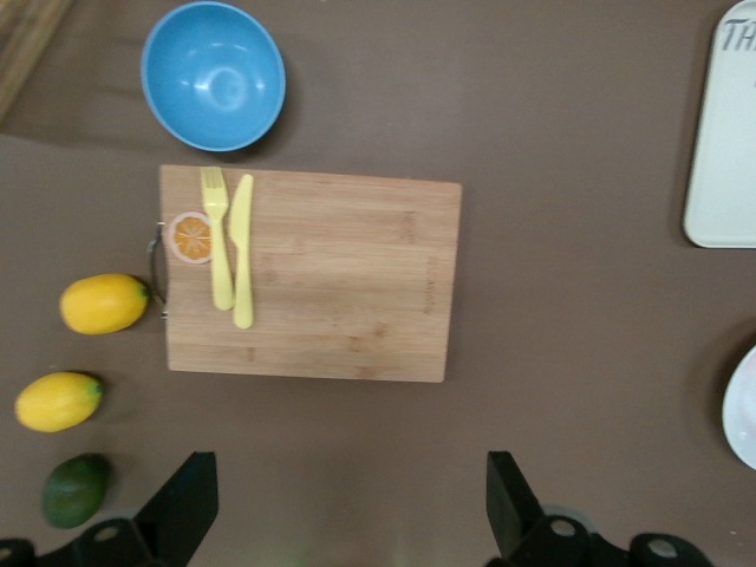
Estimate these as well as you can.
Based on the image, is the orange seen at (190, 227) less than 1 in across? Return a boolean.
false

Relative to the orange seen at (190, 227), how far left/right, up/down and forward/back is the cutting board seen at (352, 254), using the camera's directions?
right: 7 in, down: 1 in and forward: 1 in

